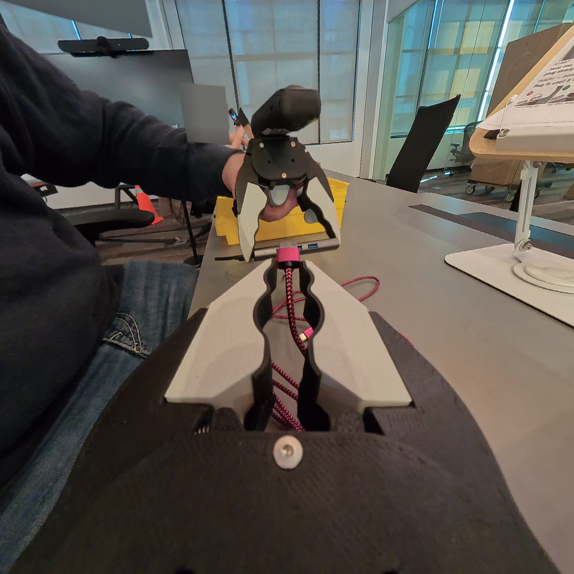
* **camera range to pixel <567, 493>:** 0.14 metres.
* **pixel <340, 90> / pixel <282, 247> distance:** 5.93 metres.
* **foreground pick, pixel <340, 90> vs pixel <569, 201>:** Pixel <569, 201>.
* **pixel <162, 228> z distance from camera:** 3.18 metres.
